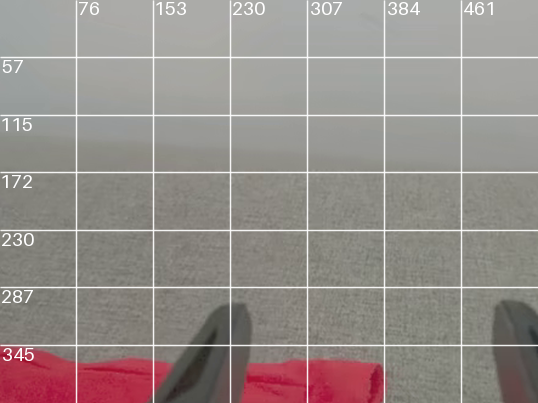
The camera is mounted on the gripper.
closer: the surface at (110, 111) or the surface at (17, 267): The surface at (17, 267).
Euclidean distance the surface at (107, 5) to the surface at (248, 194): 9.9 in.
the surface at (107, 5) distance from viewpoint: 18.6 in.
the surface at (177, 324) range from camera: 8.9 in.
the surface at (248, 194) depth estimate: 11.6 in.
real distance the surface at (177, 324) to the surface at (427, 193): 5.3 in.
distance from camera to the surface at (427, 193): 11.3 in.
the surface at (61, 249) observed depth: 10.5 in.
